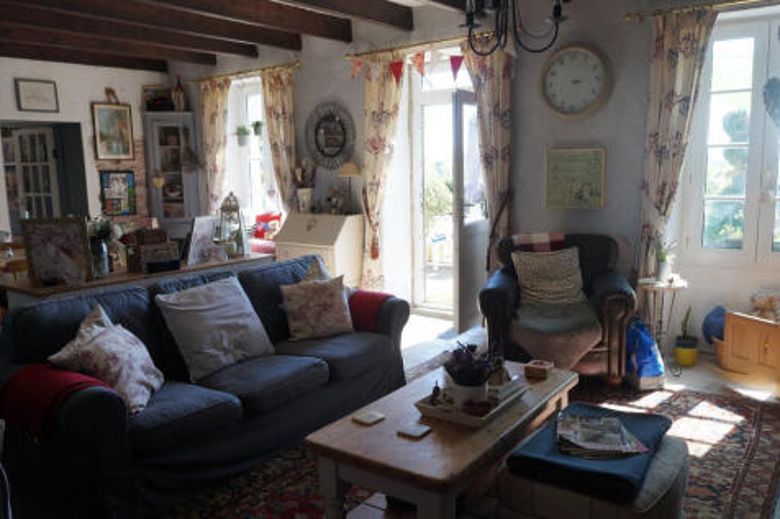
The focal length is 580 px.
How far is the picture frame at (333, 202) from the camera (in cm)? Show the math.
Edge pixels: (335, 187), (335, 214)
Physical size ≈ 27.0 cm
Apparent size = 214 - 187 = 27 px
Distance = focal length × physical size / apparent size = 580 × 27.0 / 27 = 580.0 cm
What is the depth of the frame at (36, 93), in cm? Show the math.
Edge pixels: (15, 95), (58, 95)
Physical size ≈ 41.3 cm
Apparent size = 58 - 15 = 43 px
Distance = focal length × physical size / apparent size = 580 × 41.3 / 43 = 557.1 cm
